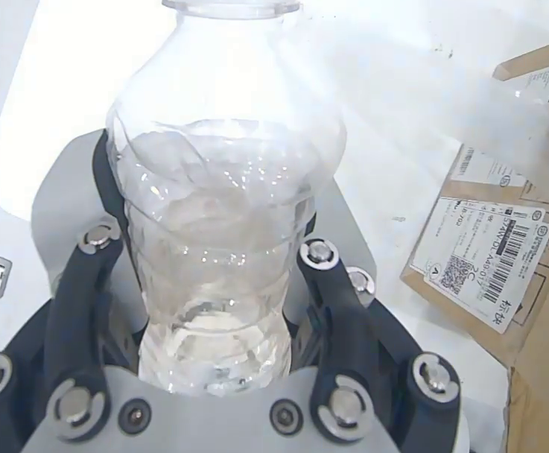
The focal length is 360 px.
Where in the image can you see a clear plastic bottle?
(229, 129)

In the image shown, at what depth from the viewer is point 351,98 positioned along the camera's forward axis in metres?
0.35

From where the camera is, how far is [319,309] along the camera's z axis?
89 mm

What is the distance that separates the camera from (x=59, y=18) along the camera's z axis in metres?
0.31

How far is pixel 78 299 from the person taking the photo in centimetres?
7.8

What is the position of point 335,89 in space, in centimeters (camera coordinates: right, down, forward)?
(6.2, -13.4, 35.0)

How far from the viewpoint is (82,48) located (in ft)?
1.04

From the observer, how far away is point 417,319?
1.337ft

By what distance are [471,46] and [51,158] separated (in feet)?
1.45

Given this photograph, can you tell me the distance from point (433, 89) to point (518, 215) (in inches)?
6.14

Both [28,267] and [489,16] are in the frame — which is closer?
[489,16]

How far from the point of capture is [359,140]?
0.36 m

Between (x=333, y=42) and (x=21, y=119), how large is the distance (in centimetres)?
33.4

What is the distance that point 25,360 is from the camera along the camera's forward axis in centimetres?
7.7

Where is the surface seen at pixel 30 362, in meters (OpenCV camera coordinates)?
(-0.055, 0.032, 0.077)

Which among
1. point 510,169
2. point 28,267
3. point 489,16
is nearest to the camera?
point 510,169

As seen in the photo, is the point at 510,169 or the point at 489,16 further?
the point at 489,16

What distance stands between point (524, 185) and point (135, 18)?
36.0 centimetres
